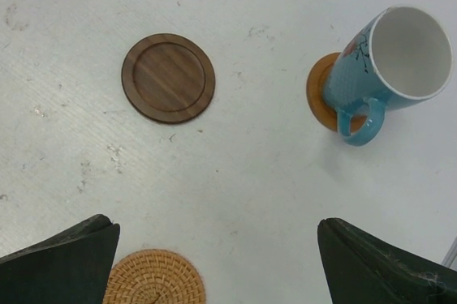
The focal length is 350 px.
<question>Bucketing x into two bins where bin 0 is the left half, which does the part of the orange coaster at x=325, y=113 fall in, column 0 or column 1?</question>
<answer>Column 1</answer>
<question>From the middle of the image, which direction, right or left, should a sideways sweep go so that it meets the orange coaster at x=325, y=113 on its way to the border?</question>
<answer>Right</answer>
